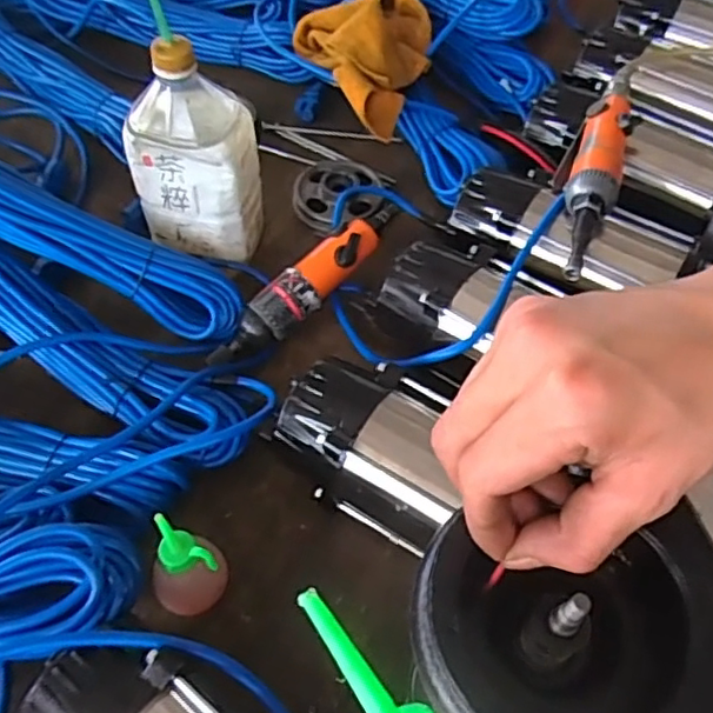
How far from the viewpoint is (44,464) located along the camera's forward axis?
0.512 metres

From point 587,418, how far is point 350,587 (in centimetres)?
33.0

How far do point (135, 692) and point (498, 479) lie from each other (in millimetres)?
271

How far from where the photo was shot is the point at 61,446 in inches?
20.30

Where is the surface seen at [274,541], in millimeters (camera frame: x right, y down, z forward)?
(-59, 134, 515)

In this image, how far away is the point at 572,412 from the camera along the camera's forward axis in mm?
212

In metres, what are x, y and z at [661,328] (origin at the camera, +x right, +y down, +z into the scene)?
(0.099, -0.009, 0.229)

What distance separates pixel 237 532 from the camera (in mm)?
517

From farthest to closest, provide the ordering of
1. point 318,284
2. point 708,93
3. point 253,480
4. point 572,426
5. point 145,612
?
point 708,93, point 318,284, point 253,480, point 145,612, point 572,426

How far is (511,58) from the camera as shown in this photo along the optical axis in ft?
2.638

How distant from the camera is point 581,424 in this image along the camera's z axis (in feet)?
0.692

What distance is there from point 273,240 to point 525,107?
31.9 centimetres

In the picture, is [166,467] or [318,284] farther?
[318,284]

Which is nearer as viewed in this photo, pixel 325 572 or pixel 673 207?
pixel 325 572

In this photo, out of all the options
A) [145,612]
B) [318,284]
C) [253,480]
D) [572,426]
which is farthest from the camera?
[318,284]

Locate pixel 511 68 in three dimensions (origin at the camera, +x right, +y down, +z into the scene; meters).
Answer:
(0.174, -0.324, 0.803)

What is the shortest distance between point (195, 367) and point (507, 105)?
468 mm

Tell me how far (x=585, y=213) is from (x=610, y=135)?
0.319 feet

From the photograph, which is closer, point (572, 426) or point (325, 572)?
point (572, 426)

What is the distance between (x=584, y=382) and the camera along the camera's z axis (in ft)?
0.695

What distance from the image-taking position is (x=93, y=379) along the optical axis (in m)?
0.552

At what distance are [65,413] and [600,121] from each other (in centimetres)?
50.8

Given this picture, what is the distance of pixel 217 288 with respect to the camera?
59.8cm
